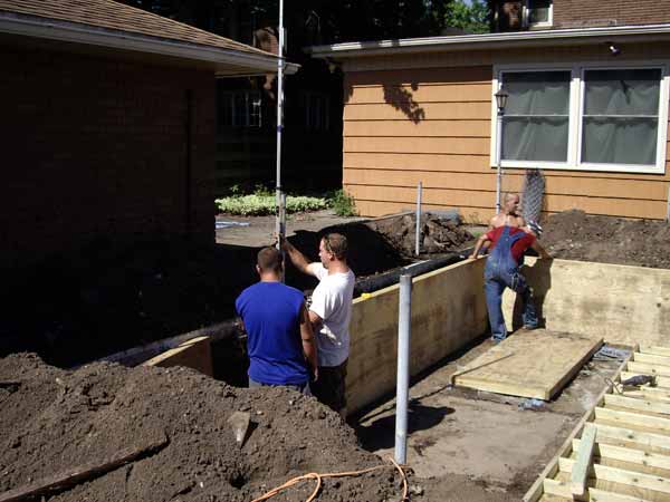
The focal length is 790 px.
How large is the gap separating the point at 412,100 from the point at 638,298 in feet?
25.0

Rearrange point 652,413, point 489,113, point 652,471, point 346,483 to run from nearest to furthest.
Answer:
point 346,483 → point 652,471 → point 652,413 → point 489,113

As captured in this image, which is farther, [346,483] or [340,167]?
[340,167]

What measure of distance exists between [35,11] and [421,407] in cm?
557

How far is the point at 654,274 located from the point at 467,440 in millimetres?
4632

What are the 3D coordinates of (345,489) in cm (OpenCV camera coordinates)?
(5, 119, 393)

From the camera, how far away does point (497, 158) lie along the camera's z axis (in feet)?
52.1

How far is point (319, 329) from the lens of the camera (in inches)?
244

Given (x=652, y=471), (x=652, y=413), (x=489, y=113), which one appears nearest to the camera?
(x=652, y=471)

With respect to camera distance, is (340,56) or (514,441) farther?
(340,56)

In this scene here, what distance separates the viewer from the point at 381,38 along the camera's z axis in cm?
3019

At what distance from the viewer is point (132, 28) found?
8.86 m

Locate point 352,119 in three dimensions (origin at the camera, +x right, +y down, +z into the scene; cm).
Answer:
(39, -295, 1780)

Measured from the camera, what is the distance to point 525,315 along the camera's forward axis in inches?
440

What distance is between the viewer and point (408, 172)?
56.0 ft

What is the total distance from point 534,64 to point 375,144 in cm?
390

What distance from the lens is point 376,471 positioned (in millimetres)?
4105

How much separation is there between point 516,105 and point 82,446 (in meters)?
13.2

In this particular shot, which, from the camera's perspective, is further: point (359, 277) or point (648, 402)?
point (359, 277)

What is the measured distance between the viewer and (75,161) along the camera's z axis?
8.98 meters

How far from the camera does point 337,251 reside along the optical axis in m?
6.14

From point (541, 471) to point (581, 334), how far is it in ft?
16.0

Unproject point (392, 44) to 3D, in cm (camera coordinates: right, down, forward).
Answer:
(120, -430, 1644)
